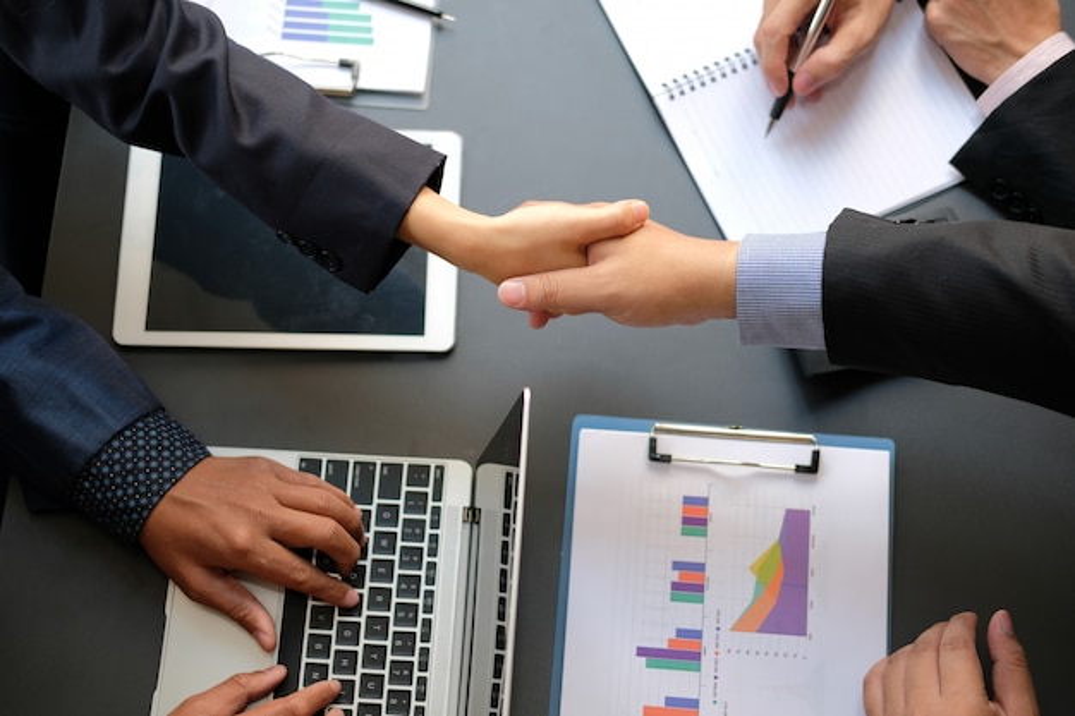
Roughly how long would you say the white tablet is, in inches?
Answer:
9.4 inches
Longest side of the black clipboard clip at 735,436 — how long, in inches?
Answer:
4.7 inches
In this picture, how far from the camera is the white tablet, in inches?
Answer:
45.8 inches
